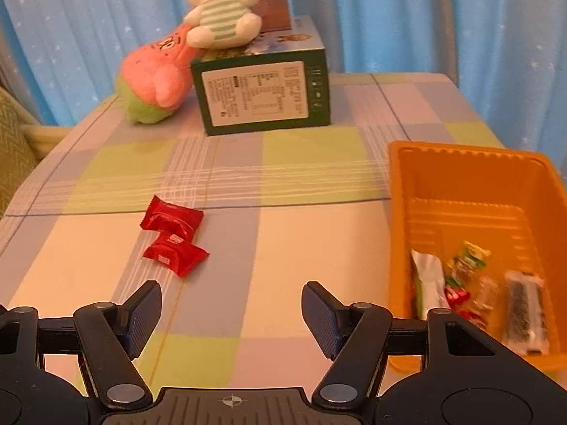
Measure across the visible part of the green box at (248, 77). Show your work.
Real size ≈ 19.9 cm
Opposite edges: (194, 84), (327, 69)
Size in pixels = √((327 - 194)² + (84 - 69)²) = 134 px
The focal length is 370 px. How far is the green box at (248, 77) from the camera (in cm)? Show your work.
Distance from the camera = focal length · real size / size in pixels = 370 · 19.9 / 134 = 54.9 cm
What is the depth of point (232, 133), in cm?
57.6
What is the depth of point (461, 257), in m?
0.301
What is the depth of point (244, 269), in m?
0.371
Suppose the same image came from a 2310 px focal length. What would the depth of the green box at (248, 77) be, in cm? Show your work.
Distance from the camera = focal length · real size / size in pixels = 2310 · 19.9 / 134 = 343.1 cm
